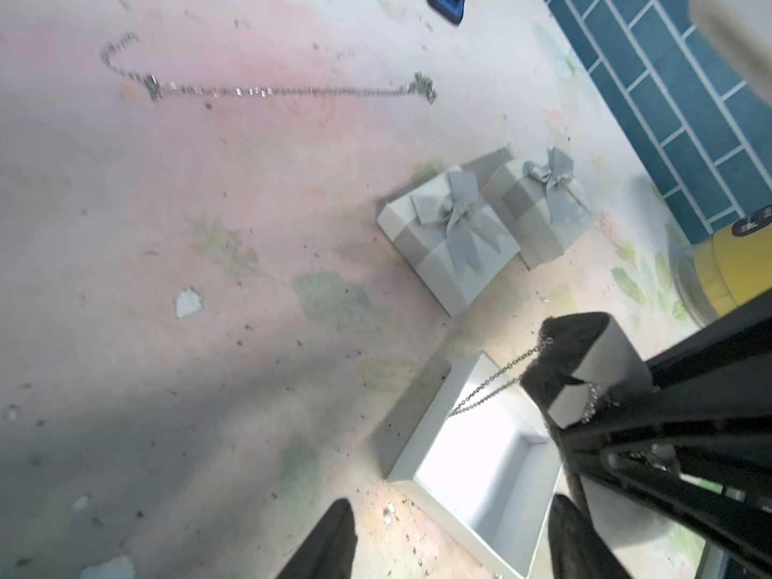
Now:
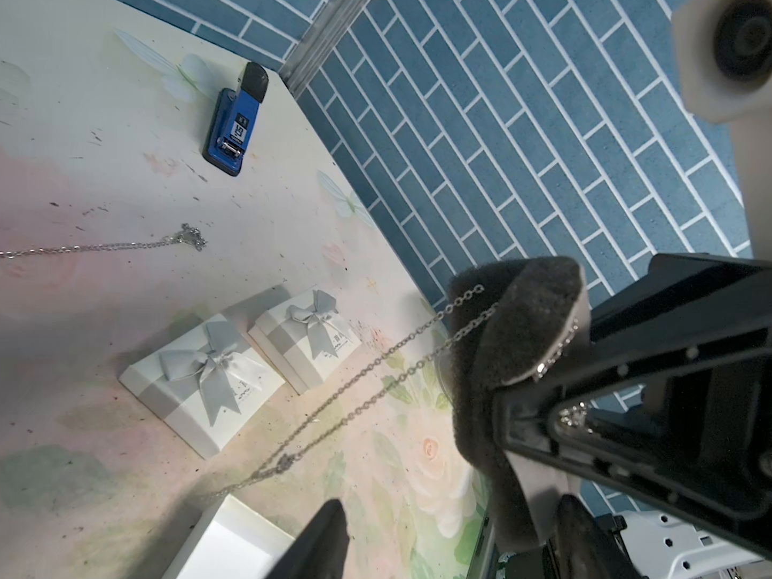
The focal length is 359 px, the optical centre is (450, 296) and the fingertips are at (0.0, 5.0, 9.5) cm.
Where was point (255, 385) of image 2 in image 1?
[493, 246]
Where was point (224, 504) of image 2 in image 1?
[479, 362]
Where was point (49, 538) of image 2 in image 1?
[337, 354]
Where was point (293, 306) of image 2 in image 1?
[529, 162]
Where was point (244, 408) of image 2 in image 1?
[486, 269]
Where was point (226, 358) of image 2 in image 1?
[468, 210]
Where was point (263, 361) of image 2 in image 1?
[500, 222]
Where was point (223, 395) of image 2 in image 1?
[467, 250]
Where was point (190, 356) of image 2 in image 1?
[437, 202]
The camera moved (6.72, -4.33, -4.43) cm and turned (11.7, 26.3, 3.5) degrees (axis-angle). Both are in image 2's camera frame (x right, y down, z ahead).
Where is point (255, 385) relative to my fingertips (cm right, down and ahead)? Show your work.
In image 1: (493, 246)
Lens distortion: small
With the camera's turn undone = (493, 246) rotated by (-11.7, -26.3, -3.5) degrees = (322, 323)
Parallax in x = 322 - 255 = 67 px
Pixels from centre = 322 - 450 = -128 px
Depth = (focal length * move right - pixels from centre * move ahead) / parallax = (359 * 6.72 - (-128) * (-4.43)) / 67 = (2412.48 - 567.04) / 67 = 1845.44 / 67 = 27.5 cm
Right of the camera ~ -14.9 cm
Down from the camera ~ 6.3 cm
From the fingertips = (right, down, depth) - fingertips = (-14.9, 6.3, 27.5) - (0.0, 5.0, 9.5) = (-14.9, 1.3, 18.0) cm
Between the fingers? no
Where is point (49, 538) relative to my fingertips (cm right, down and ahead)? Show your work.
In image 1: (337, 354)
Lens distortion: small, but non-square pixels can throw off triangulation
Estimated depth ~ 17.2 cm
Right of the camera ~ -19.4 cm
Down from the camera ~ 10.8 cm
From the fingertips = (right, down, depth) - fingertips = (-19.4, 10.8, 17.2) - (0.0, 5.0, 9.5) = (-19.4, 5.8, 7.7) cm
Between the fingers? no
